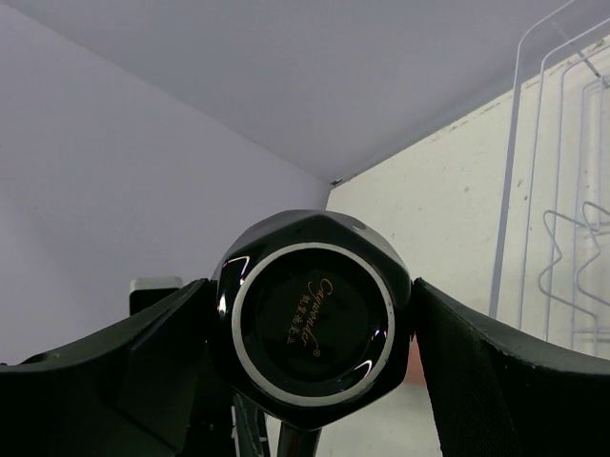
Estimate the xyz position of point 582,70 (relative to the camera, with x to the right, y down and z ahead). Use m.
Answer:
(0.348, -0.211, 0.477)

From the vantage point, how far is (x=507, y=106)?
1.865 ft

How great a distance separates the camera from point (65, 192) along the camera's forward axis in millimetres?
748

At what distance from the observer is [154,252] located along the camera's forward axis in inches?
31.92

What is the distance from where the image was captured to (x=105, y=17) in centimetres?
72.3

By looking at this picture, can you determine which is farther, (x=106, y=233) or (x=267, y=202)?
(x=267, y=202)

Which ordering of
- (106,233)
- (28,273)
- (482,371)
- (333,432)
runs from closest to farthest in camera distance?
(482,371) → (333,432) → (28,273) → (106,233)

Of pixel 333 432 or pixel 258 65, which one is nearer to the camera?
pixel 333 432

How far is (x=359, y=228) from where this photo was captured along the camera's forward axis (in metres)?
0.129

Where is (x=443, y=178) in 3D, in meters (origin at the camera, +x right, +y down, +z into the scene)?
(0.221, -0.094, 0.632)

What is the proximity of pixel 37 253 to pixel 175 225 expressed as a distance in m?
0.263

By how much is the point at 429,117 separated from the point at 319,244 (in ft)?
2.281

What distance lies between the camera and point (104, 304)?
29.35 inches

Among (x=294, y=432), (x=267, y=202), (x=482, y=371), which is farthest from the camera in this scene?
(x=267, y=202)

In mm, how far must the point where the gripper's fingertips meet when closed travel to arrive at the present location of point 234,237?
783

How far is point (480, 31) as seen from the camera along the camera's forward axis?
0.540 metres

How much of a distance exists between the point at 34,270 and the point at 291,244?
2.582 ft

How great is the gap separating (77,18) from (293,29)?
0.463 metres

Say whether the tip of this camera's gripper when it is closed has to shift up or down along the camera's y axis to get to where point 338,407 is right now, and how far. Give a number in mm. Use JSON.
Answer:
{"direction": "down", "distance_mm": 31}

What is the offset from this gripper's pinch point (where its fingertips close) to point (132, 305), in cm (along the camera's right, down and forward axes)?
(-13.9, 3.7, 14.1)

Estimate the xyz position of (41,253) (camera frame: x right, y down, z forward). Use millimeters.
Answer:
(-518, 37, 708)

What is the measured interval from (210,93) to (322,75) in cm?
29.0

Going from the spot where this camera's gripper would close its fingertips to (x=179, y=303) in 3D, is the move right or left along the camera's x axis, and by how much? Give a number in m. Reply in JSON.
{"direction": "left", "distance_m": 0.039}

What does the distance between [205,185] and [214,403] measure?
0.691 m

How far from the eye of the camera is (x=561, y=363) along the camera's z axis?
0.240ft

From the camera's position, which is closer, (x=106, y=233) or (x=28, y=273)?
(x=28, y=273)

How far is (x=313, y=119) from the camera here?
0.832 metres
